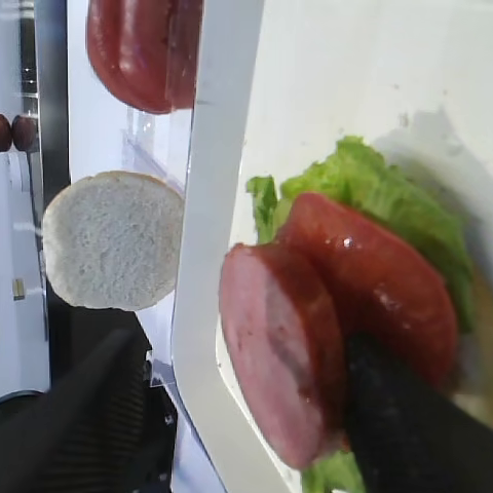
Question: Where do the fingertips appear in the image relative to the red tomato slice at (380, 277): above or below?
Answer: below

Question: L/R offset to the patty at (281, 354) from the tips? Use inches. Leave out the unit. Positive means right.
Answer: +0.4

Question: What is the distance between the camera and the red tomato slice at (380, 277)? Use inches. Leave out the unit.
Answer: 4.8

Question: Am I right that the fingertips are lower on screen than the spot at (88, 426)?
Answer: no

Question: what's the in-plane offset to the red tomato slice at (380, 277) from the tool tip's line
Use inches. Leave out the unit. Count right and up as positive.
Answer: [+1.3, +0.8]

